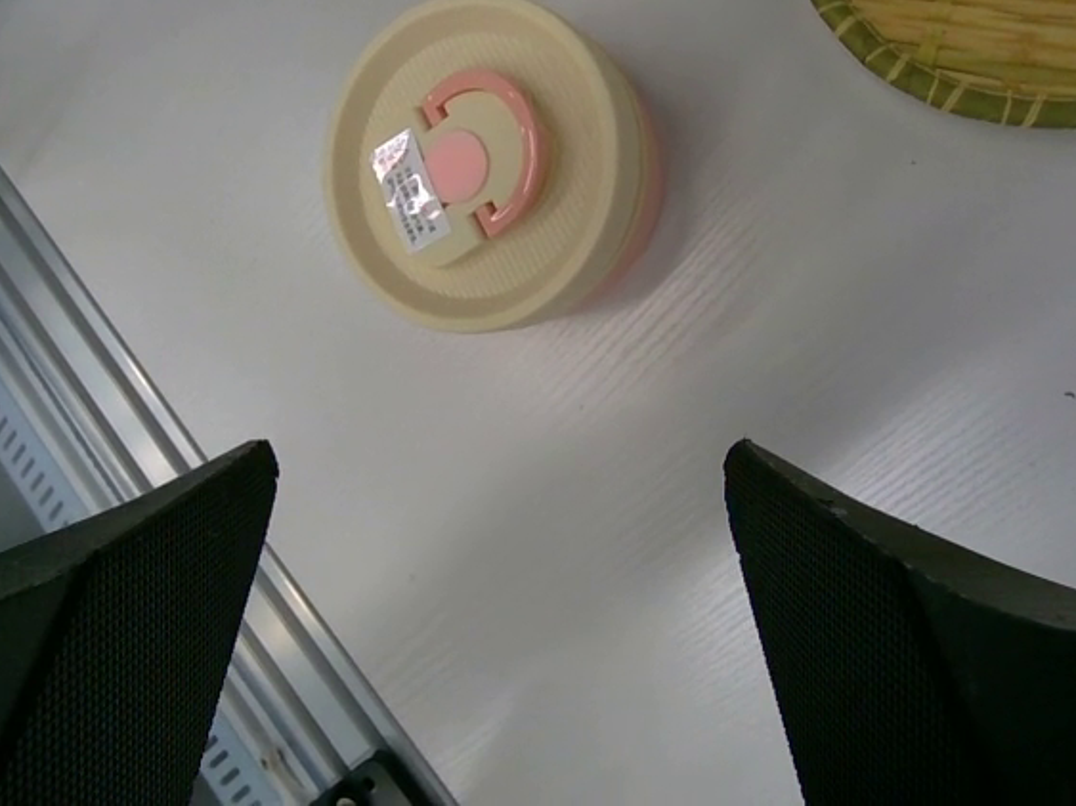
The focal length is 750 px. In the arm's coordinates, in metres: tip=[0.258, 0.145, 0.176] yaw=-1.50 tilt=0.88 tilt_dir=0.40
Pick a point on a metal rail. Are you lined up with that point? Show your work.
Metal rail: pixel (77, 463)
Where the gripper would land, going straight down: (651, 384)
Gap right in the image ≈ -0.337 m
Gap up in the image ≈ -0.061 m
Image right, in the arm's axes = (cos(yaw), sin(yaw)) = (cos(-1.50), sin(-1.50)) = (0.071, -0.997)
Image up, in the arm's axes = (-sin(yaw), cos(yaw)) = (0.997, 0.071)
Move = gap right × image right + gap up × image up = -0.337 × (0.071, -0.997) + (-0.061) × (0.997, 0.071) = (-0.085, 0.332) m
Goal = tip + move = (0.258, 0.145) + (-0.085, 0.332) = (0.173, 0.477) m
Length of the move = √((-0.085)² + 0.332²) = 0.343 m
Lined up (within 0.02 m)? 0.343 ≥ 0.02, so no
